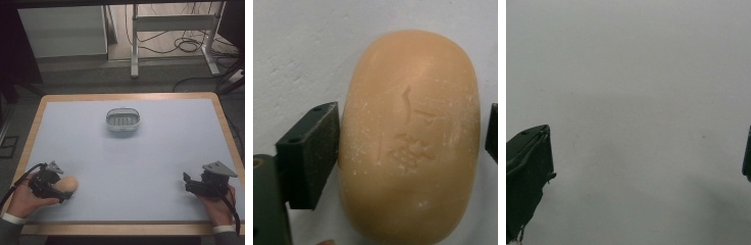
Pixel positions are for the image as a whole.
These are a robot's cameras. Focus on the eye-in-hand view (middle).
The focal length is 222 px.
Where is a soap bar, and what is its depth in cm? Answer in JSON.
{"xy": [410, 135], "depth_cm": 7.5}
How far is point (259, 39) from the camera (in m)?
0.113
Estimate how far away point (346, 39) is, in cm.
11.5
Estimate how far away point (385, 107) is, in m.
0.078
